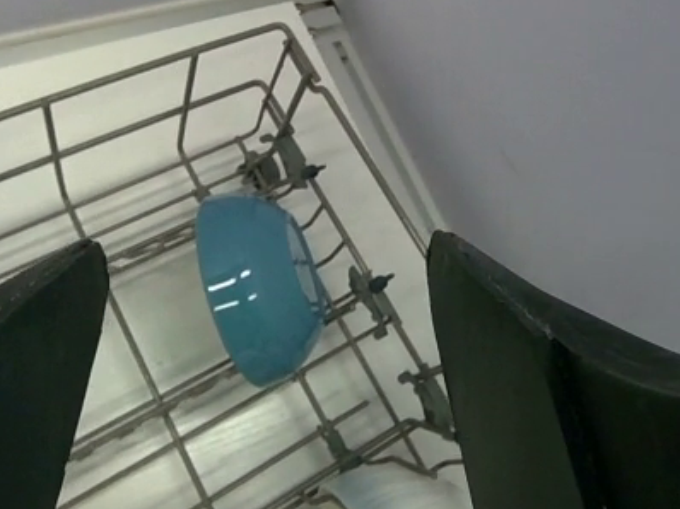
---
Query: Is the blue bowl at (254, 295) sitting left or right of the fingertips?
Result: left
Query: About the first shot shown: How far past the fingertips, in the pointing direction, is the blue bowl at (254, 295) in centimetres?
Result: around 9.0 centimeters
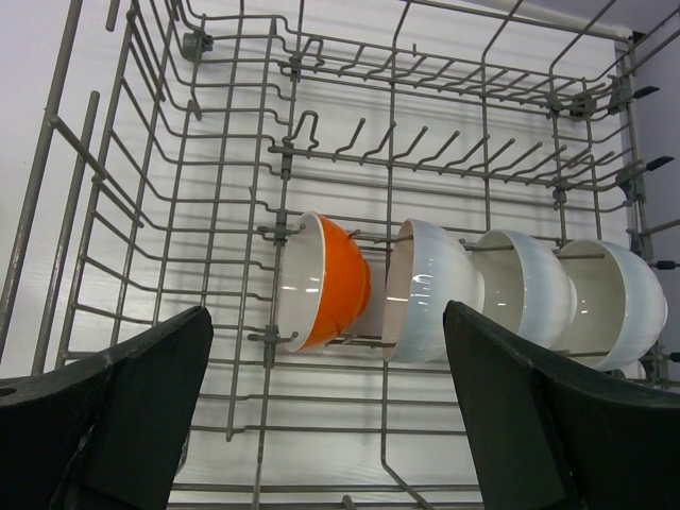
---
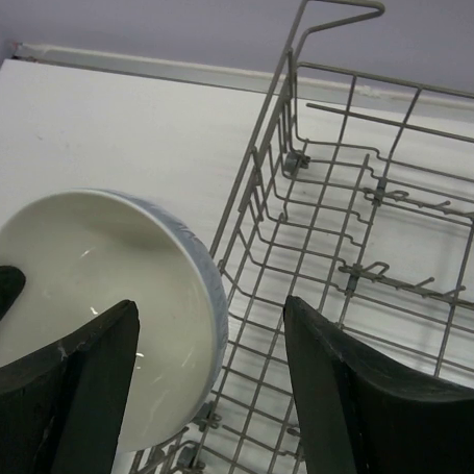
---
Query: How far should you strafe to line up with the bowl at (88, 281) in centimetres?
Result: 6.7 centimeters to the left
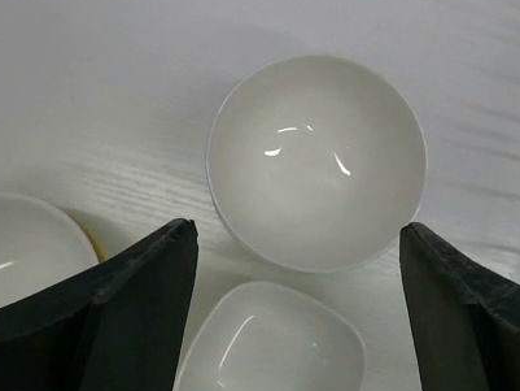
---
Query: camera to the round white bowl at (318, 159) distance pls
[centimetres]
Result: around 33.8 centimeters
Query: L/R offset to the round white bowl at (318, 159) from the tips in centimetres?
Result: 0.6 centimeters to the right
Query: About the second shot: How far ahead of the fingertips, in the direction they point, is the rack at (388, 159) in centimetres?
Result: around 28.9 centimeters
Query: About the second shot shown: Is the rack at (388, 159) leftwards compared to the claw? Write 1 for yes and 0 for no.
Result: 0
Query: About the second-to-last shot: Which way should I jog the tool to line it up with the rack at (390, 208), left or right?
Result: right
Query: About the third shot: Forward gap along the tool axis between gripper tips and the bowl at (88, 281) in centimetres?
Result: around 4.8 centimeters
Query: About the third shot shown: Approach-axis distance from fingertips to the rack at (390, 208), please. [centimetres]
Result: around 27.5 centimeters
